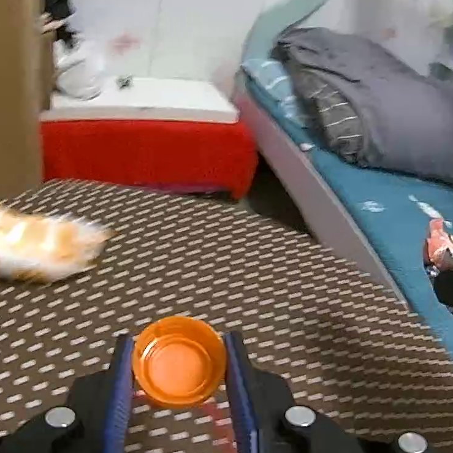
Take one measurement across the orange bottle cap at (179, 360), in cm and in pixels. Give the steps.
Real size ≈ 3.2 cm
Edges: (179, 315), (179, 409)
Apparent size = 409 − 315 = 94 px
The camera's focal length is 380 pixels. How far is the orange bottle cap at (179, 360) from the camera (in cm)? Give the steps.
Depth = focal length × real size / apparent size = 380 × 3.2 / 94 = 12.9 cm
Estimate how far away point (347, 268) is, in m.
0.31
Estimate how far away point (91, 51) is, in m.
1.13
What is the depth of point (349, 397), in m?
0.22
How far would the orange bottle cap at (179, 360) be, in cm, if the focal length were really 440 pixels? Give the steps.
Depth = focal length × real size / apparent size = 440 × 3.2 / 94 = 15.0 cm
